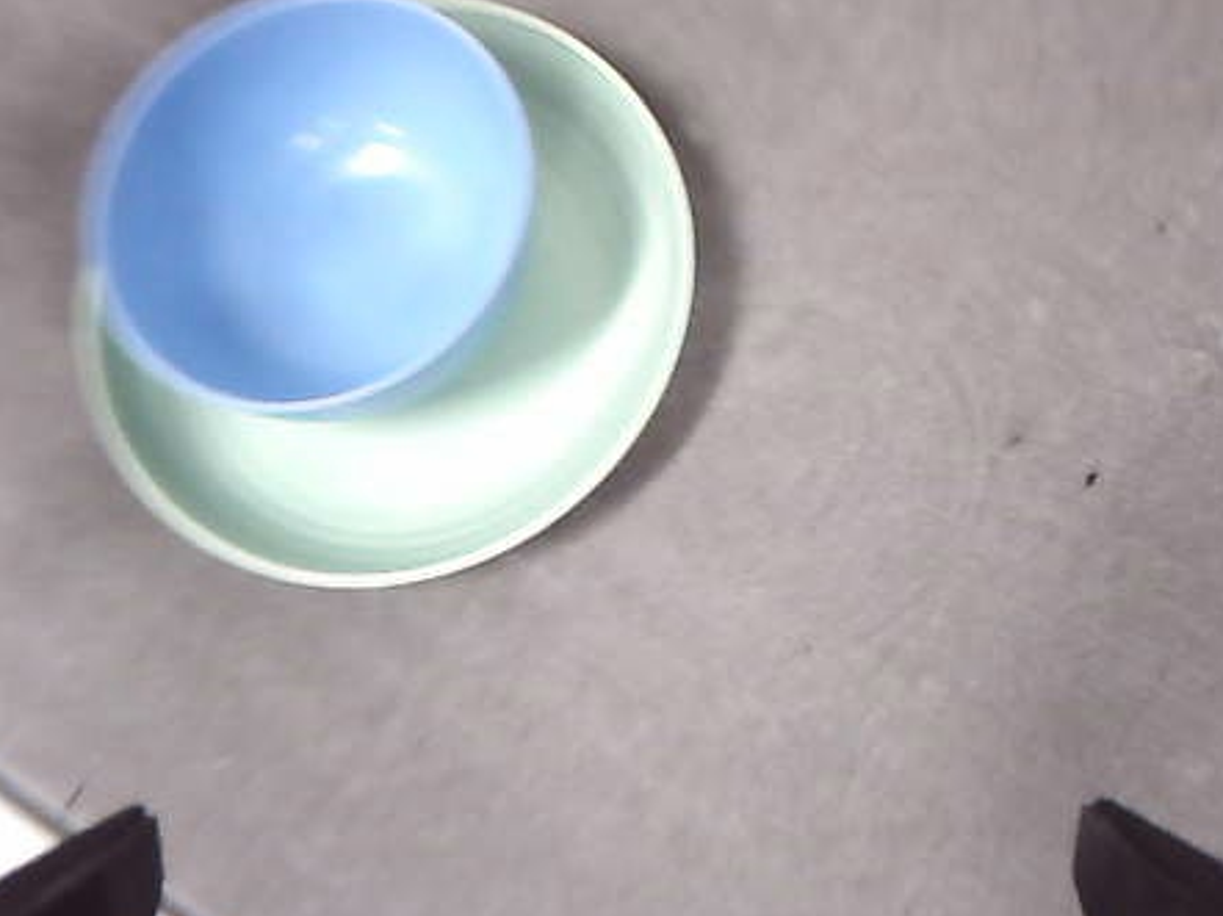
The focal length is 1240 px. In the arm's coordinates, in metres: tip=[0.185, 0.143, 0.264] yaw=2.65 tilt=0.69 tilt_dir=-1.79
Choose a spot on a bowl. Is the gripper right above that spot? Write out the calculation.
Bowl: at (311, 192)
Spot straight below the gripper: (802, 895)
Error right in the image ≈ -0.153 m
Error up in the image ≈ 0.225 m
Image right, in the arm's axes = (cos(yaw), sin(yaw)) = (cos(2.65), sin(2.65)) = (-0.882, 0.472)
Image up, in the arm's axes = (-sin(yaw), cos(yaw)) = (-0.472, -0.882)
Move = error right × image right + error up × image up = -0.153 × (-0.882, 0.472) + 0.225 × (-0.472, -0.882) = (0.029, -0.271) m
New position = tip + move = (0.185, 0.143) + (0.029, -0.271) = (0.214, -0.128) m
Length of the move = √(0.029² + (-0.271)²) = 0.273 m
Lined up (within 0.02 m)? 0.273 ≥ 0.02, so no
